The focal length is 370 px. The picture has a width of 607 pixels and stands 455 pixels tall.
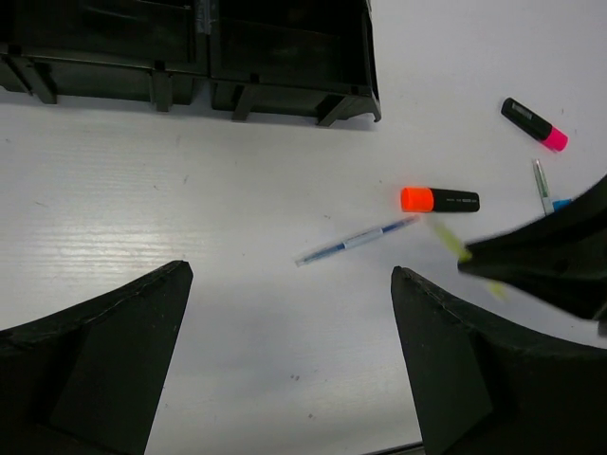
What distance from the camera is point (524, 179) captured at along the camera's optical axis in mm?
489

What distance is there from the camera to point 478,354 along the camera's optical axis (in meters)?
0.075

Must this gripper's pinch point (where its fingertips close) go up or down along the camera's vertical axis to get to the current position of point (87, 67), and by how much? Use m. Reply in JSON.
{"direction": "up", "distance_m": 0.133}

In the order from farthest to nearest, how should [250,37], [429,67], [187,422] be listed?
[429,67] > [250,37] > [187,422]

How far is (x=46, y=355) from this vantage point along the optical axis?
0.069m

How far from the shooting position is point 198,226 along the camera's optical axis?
0.341 m

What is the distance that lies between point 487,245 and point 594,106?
506mm

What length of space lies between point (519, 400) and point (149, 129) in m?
0.348

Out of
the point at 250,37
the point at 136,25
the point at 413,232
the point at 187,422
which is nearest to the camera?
the point at 187,422

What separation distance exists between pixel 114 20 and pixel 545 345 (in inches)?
15.91

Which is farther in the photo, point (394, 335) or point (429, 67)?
point (429, 67)

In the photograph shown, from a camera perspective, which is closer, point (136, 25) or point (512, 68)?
point (136, 25)

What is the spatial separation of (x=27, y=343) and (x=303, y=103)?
1.040ft

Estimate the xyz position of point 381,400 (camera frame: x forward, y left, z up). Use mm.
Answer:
(382, -81, -175)

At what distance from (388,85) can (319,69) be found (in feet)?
0.288

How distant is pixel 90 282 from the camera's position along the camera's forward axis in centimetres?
30.6

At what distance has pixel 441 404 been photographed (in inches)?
3.72

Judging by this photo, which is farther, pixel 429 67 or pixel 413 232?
pixel 429 67

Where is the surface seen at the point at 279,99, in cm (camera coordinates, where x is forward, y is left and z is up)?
(33.6, 2.2, 11.9)

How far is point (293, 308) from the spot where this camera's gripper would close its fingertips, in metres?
0.221

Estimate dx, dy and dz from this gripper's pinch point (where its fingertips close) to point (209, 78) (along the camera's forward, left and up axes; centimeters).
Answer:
(13.4, 6.6, 13.4)

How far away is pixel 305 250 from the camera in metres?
0.373

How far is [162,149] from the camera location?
0.338 meters

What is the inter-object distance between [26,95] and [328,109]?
0.260 m

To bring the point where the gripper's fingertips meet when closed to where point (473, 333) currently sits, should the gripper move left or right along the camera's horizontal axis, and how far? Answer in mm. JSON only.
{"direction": "right", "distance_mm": 43}

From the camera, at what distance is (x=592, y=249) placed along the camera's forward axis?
165mm

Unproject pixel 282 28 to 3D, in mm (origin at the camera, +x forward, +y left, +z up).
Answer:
(392, 23, 214)
